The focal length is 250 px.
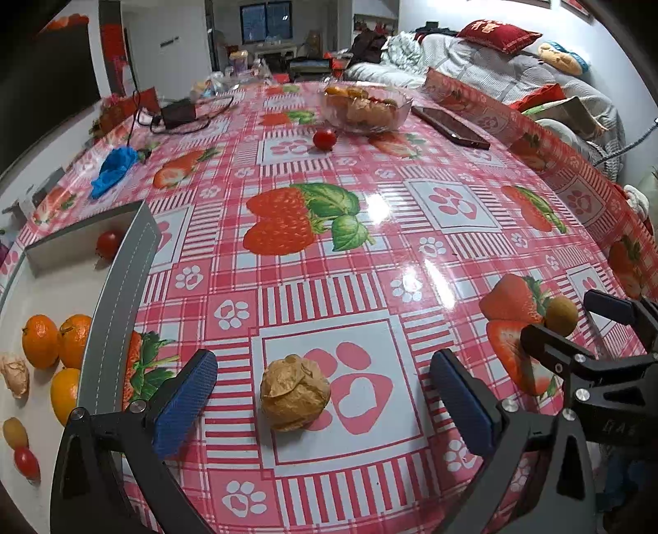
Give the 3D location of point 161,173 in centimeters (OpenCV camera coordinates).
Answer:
(-18.9, -12.5, 23.2)

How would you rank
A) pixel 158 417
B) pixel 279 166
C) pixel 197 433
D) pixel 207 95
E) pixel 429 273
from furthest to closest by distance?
1. pixel 207 95
2. pixel 279 166
3. pixel 429 273
4. pixel 197 433
5. pixel 158 417

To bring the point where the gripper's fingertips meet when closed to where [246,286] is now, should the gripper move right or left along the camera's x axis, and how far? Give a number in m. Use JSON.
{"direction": "left", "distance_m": 0.043}

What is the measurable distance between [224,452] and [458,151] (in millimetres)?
376

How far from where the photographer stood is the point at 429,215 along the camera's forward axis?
175 mm

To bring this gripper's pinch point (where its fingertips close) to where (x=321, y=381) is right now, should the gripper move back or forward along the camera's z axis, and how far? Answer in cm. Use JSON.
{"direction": "back", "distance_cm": 4.3}

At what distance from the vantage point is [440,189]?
199 millimetres

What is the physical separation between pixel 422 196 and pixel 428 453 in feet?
0.606

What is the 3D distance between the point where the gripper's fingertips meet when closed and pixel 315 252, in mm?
56

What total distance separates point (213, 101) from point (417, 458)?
2.267 feet

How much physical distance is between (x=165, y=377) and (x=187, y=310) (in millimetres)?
41

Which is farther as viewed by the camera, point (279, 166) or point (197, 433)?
point (279, 166)

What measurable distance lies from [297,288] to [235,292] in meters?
0.035

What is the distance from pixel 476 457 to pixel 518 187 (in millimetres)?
294

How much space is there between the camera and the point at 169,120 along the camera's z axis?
0.335 meters

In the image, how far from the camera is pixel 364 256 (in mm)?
151

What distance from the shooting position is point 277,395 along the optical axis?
0.080 m

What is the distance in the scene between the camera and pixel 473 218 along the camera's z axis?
177 millimetres

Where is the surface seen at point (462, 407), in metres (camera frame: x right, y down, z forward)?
(0.051, 0.047, 0.073)

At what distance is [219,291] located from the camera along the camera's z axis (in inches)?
5.35

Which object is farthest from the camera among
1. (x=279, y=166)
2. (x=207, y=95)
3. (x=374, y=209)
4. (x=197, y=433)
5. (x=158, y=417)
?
(x=207, y=95)

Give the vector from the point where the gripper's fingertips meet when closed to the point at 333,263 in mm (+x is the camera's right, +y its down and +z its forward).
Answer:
(6, -45, 17)

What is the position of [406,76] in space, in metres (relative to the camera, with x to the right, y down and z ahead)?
(0.596, -1.451, 1.283)

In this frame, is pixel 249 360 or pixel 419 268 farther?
pixel 419 268

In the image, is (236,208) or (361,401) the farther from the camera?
(236,208)

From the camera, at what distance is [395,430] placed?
92 mm

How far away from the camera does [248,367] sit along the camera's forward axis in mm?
111
